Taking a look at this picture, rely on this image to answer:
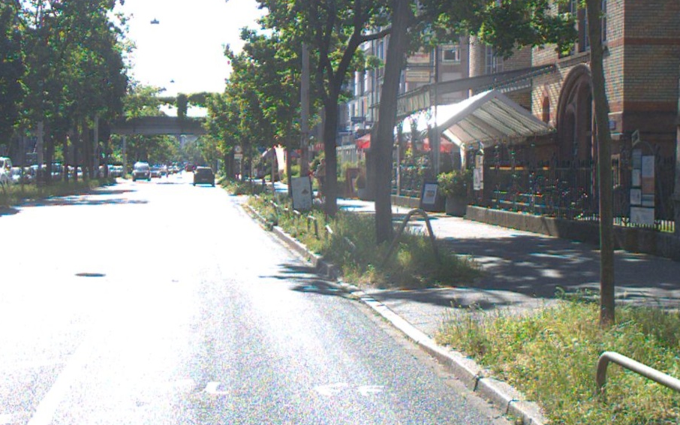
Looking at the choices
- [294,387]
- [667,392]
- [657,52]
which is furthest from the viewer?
[657,52]

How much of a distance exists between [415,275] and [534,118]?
21813 mm

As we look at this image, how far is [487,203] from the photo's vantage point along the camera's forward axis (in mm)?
30726

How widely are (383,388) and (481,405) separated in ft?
3.10

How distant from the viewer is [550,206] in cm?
2537

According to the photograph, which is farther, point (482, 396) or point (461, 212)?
point (461, 212)

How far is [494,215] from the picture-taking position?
96.6 ft

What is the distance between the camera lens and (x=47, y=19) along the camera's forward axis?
222ft

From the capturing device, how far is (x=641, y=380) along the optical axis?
817 cm

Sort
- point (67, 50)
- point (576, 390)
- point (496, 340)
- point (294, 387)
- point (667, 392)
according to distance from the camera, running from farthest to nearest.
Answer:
point (67, 50) → point (496, 340) → point (294, 387) → point (576, 390) → point (667, 392)

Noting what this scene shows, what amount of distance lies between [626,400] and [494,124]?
1431 inches

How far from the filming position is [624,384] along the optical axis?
306 inches

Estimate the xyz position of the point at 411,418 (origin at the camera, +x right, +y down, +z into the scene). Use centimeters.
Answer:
(45, 124, 780)

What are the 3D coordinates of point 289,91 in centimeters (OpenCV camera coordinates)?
(-170, -387, 4045)

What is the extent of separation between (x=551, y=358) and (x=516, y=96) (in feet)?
128

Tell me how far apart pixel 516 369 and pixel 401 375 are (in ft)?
3.04

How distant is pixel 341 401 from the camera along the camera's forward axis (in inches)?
334

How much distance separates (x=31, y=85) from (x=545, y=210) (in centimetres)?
4302

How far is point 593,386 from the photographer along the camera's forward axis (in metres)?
7.75

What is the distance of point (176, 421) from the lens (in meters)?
7.42

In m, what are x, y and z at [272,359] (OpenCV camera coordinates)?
(-0.56, 1.15, 9.96)

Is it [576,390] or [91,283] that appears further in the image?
[91,283]

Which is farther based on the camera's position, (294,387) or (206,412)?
(294,387)
